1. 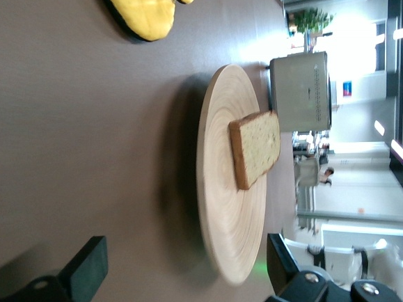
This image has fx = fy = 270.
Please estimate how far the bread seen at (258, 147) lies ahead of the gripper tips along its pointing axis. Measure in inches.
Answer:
approx. 10.9 inches
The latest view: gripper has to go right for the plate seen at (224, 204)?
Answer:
yes
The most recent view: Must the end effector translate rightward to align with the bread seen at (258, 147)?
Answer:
yes
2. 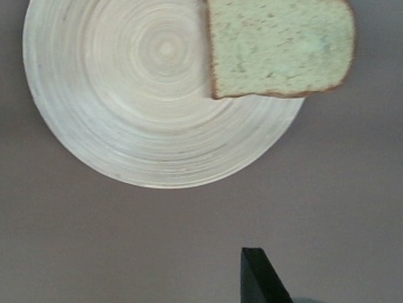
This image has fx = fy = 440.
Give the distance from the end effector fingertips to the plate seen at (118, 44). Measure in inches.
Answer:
approx. 13.1 inches
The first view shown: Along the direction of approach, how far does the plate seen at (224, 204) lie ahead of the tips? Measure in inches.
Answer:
approx. 7.2 inches
